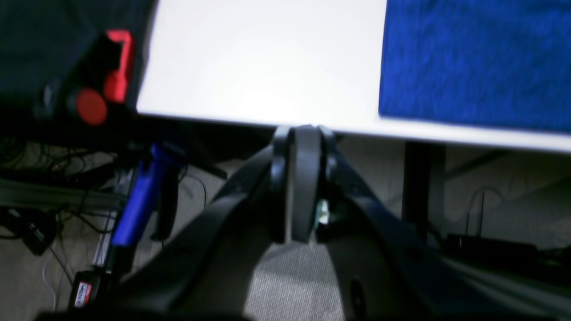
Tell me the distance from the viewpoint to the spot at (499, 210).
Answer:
The distance from the camera to the spot at (499, 210) is 68.7 cm.
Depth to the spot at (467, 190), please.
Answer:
The distance between the lens and the spot at (467, 190) is 71.7 cm.
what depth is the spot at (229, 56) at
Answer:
From where the picture was taken, the spot at (229, 56) is about 21.7 cm away.
